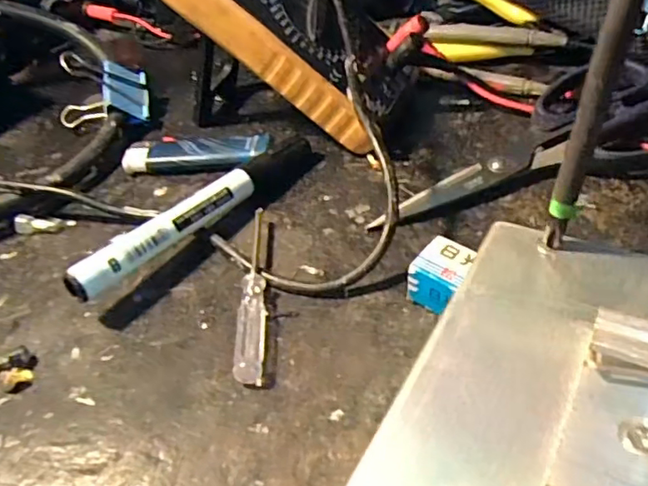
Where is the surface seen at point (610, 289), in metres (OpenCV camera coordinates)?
(0.066, 0.011, 0.134)

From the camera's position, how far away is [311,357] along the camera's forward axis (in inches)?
8.64

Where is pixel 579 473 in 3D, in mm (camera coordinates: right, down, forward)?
(44, 40, 99)

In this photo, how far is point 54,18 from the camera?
1.238 feet

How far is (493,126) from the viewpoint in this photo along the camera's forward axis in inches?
12.79

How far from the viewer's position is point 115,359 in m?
0.227

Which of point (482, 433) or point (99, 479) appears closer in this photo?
point (482, 433)

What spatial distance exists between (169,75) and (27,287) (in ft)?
0.682

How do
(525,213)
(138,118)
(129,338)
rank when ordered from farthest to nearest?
(138,118)
(525,213)
(129,338)

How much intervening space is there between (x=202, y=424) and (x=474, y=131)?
0.215 meters

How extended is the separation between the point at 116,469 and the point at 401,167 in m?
0.195

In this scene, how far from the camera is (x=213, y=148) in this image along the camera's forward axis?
0.318m

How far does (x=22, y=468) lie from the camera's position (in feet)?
0.640

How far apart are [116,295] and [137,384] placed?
0.171 feet

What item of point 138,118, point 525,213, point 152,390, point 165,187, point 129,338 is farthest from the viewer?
point 138,118

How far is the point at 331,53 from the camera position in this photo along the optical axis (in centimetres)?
29.8

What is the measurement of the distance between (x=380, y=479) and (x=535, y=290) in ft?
0.193

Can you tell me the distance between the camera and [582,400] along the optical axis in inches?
4.34

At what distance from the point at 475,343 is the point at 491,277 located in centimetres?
2.2

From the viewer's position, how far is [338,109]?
0.970 ft

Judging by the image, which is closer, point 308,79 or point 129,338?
point 129,338

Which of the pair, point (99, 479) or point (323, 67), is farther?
point (323, 67)

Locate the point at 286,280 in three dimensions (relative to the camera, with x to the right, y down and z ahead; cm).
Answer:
(-1.6, 1.6, 24.5)
